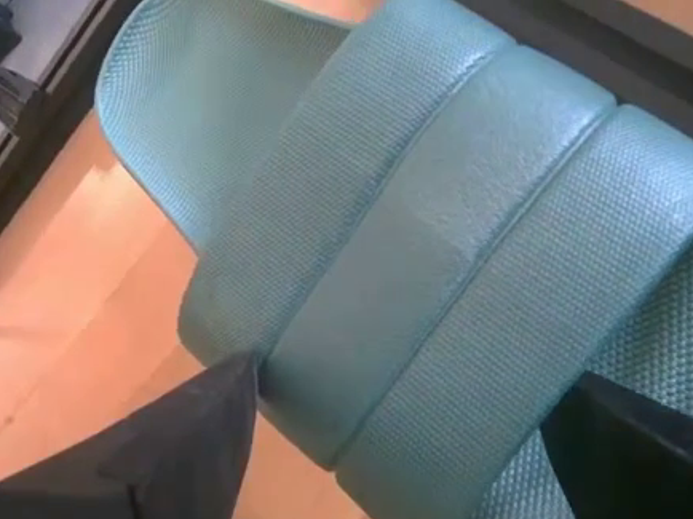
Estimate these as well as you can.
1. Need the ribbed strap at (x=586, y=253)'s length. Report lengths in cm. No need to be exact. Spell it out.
Nine centimetres.
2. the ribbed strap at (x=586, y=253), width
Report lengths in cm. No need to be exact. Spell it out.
Two centimetres.
